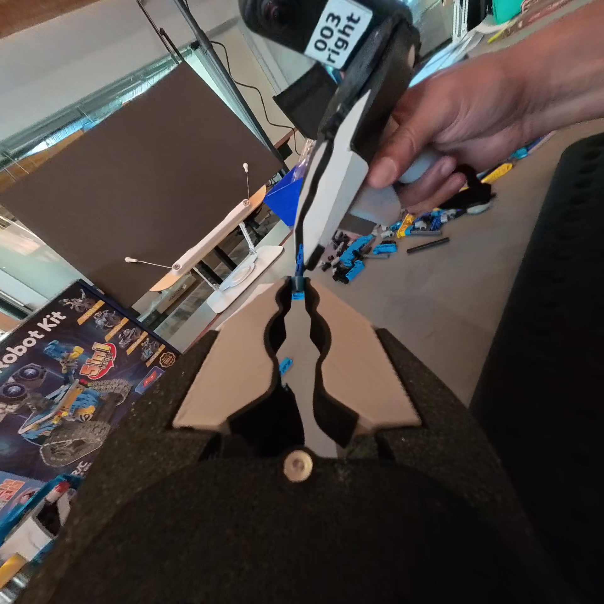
Length of the straight line joining pixel <450, 245> and pixel <25, 12>? [millimeters]
About 4690 mm.
What is the distance between the camera and pixel <398, 111>? [millimeters]
About 161 mm.
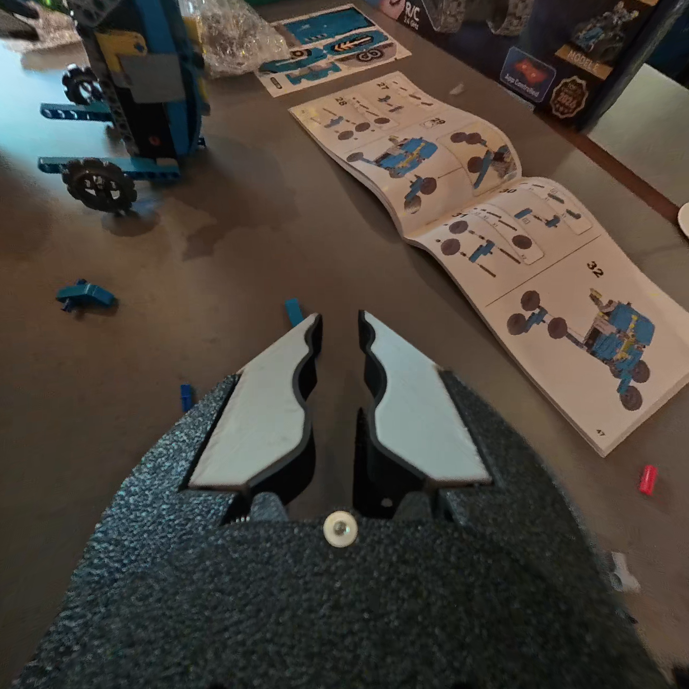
Length of the straight line joining pixel <495, 333> and pixel <400, 236>? [millimeters]
About 100 mm.
What is the distance between the camera and pixel <309, 2>? [millimeters]
About 361 mm.
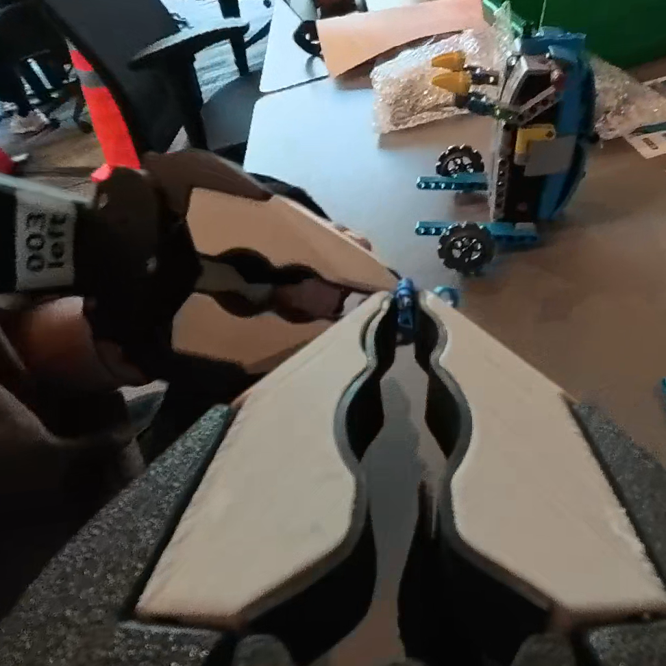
Length of the straight line joining pixel <100, 331> and pixel <188, 21>? [millimeters]
About 4704 mm.
What is the distance between the camera and pixel <100, 331>? [millimeters]
About 256 mm.
